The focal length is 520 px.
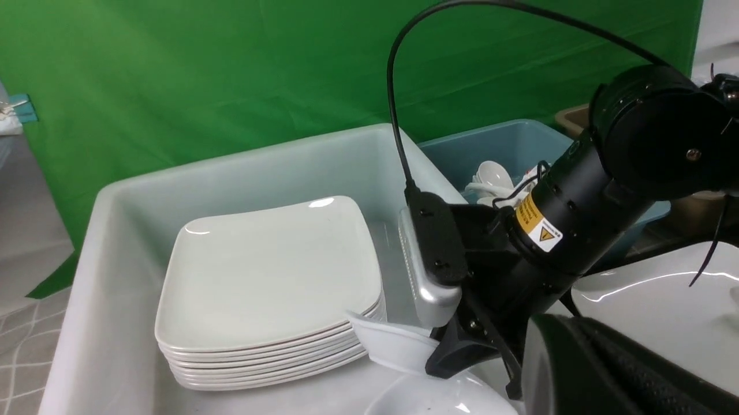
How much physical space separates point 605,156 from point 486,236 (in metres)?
0.097

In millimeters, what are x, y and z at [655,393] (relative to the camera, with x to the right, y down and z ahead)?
(45, 28, 82)

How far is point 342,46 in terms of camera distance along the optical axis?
703 mm

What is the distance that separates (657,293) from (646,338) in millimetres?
75

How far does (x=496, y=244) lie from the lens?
34.8cm

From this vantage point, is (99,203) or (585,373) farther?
(99,203)

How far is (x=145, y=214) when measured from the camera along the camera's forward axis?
0.690 metres

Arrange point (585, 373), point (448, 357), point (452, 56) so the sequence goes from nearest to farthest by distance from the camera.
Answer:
point (585, 373) < point (448, 357) < point (452, 56)

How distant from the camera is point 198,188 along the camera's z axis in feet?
2.283

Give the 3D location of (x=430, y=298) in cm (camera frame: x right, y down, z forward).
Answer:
(3.3, 4.8, 29.1)

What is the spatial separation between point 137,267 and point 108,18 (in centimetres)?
29.5

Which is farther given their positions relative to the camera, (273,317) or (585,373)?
(273,317)

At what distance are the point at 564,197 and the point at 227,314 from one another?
0.381 metres

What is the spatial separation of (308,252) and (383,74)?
11.30 inches

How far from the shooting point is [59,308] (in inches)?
28.55

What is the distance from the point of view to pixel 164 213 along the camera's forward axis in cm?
69.8

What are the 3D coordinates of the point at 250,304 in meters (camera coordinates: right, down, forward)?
(-0.132, 0.099, 0.567)

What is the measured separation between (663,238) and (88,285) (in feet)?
2.296

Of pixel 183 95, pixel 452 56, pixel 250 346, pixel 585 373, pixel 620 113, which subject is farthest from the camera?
pixel 452 56

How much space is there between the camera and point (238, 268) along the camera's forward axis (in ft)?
2.034

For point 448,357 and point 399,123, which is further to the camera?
point 399,123

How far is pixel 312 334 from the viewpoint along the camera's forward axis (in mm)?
513

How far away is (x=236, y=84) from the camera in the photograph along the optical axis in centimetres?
68.1
